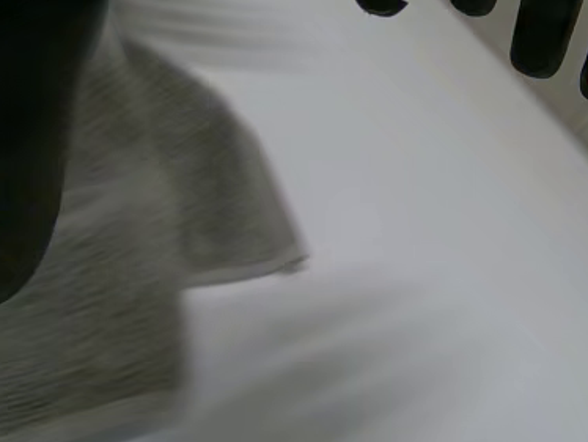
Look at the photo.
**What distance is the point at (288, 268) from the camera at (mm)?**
395 mm

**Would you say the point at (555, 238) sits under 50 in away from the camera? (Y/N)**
Y

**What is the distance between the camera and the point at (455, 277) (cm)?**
45.0 cm

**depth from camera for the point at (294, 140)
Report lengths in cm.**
48.2 cm

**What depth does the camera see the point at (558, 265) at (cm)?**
51.8 cm

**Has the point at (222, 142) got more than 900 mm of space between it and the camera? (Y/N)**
N

